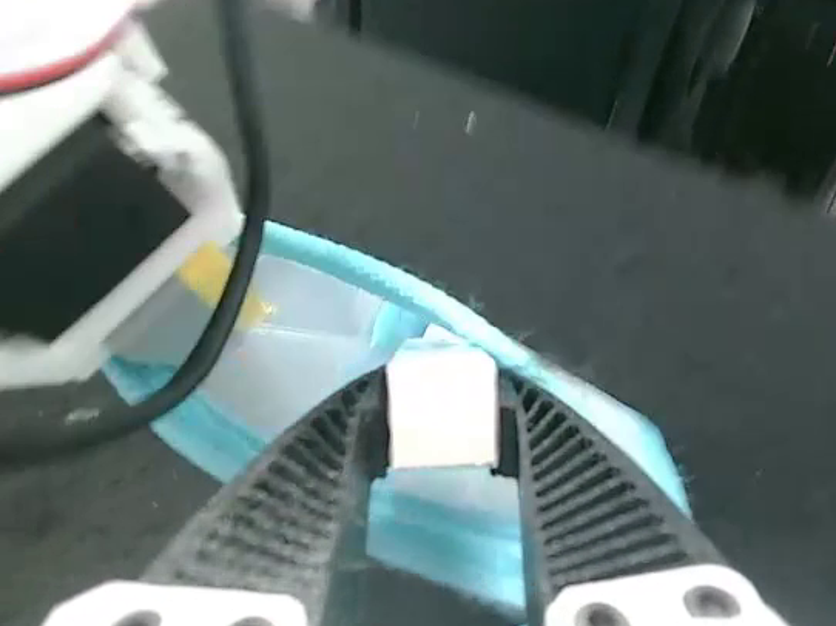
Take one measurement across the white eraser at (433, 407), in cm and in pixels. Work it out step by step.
True size ~ 1.9 cm
Edge pixels: (388, 410), (499, 404)
Size in pixels = sqrt((499 - 388)**2 + (410 - 404)**2) = 111 px
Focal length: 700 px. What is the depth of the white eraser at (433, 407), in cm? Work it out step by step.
Depth = focal length * true size / size in pixels = 700 * 1.9 / 111 = 12.0 cm
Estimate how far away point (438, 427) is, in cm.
12.0
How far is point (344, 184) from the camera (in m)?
0.411
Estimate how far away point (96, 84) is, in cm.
12.6
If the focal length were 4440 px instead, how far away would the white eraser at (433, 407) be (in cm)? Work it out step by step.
Depth = focal length * true size / size in pixels = 4440 * 1.9 / 111 = 76.0 cm
